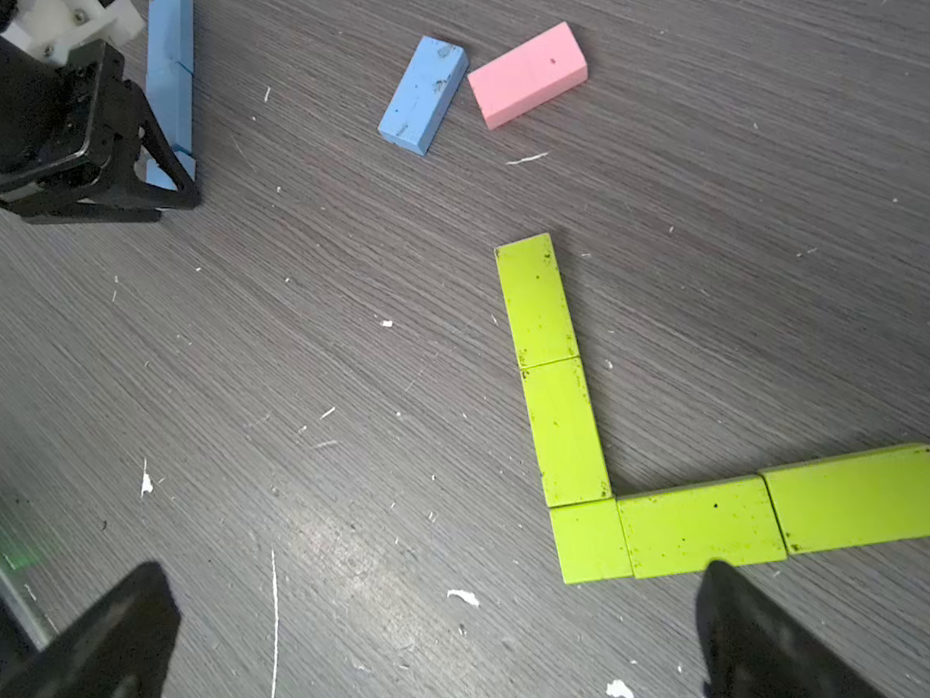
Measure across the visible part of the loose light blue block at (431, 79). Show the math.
Physical size: about 6.4 cm
Edges: (399, 145), (450, 43)
Size in the image = sqrt((450 - 399)^2 + (145 - 43)^2) = 114 px
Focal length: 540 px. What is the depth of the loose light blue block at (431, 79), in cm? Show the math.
Depth = focal length * physical size / size in the image = 540 * 6.4 / 114 = 30.3 cm
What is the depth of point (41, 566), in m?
0.35
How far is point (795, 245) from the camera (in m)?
0.25
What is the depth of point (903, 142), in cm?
24.6
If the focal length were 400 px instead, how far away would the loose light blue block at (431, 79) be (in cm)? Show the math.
Depth = focal length * physical size / size in the image = 400 * 6.4 / 114 = 22.5 cm
